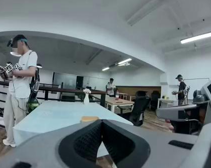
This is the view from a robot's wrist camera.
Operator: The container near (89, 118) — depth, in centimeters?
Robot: ~65.6 cm
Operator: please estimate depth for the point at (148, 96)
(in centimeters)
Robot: ~142.0 cm
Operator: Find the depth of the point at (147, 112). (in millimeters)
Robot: ~3609 mm
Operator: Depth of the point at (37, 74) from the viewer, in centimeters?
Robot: ~87.1 cm
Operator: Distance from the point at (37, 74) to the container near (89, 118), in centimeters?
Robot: ~99.4 cm
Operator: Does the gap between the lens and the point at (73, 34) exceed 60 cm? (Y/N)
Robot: Y
